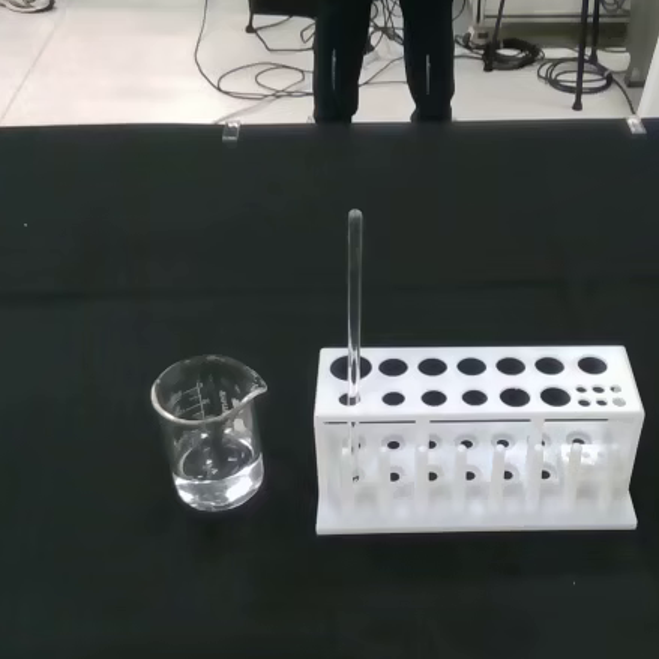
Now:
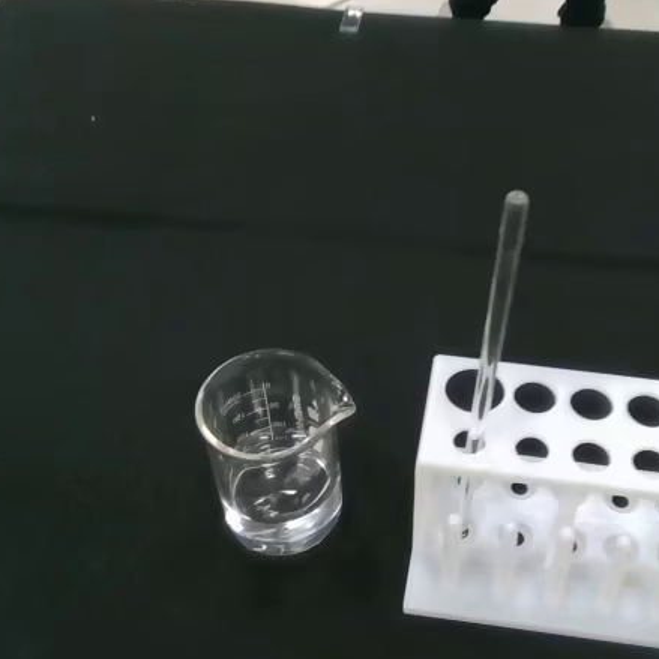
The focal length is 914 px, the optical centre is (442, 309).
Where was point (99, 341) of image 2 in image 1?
[59, 385]
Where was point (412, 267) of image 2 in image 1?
[299, 307]
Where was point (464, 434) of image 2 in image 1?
[345, 395]
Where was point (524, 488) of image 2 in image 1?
[397, 445]
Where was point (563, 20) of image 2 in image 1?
[414, 118]
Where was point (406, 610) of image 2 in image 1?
[318, 531]
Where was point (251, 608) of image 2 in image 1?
[204, 546]
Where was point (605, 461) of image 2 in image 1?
[443, 400]
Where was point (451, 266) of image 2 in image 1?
[329, 303]
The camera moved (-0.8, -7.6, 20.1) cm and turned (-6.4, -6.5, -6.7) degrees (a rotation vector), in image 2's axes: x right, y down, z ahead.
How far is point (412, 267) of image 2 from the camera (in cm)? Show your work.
In image 1: (299, 307)
Lens distortion: small
With the camera's turn undone = (299, 307) rotated by (6.4, 6.5, 6.7) degrees = (410, 195)
Disparity in y = 195 − 267 = -72 px
Pixels from centre = 195 − 309 = -114 px
Depth = (focal length × move down − pixels from centre × move ahead) / disparity = (914 × (-7.6) − (-114) × 20.1) / (-72) = (-6946.4 − (-2291.4)) / (-72) = -4655 / (-72) = 64.7 cm
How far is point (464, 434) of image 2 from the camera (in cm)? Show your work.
In image 1: (345, 395)
Lens distortion: small
With the camera's turn undone = (345, 395) rotated by (6.4, 6.5, 6.7) degrees = (446, 287)
Disparity in y = 287 − 434 = -147 px
Pixels from centre = 287 − 309 = -22 px
Depth = (focal length × move down − pixels from centre × move ahead) / disparity = (914 × (-7.6) − (-22) × 20.1) / (-147) = (-6946.4 − (-442.2)) / (-147) = -6504.2 / (-147) = 44.2 cm
